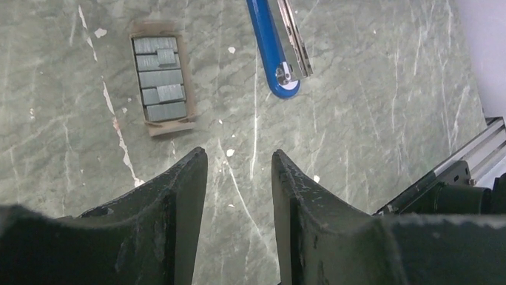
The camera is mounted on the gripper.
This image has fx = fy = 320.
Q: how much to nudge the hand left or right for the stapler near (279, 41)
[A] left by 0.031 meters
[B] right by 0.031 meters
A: [B] right by 0.031 meters
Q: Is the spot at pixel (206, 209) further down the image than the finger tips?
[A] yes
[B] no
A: [A] yes
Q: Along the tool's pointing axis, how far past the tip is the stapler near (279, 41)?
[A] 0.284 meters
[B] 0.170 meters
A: [B] 0.170 meters
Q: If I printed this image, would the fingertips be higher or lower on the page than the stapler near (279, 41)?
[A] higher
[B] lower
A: [B] lower
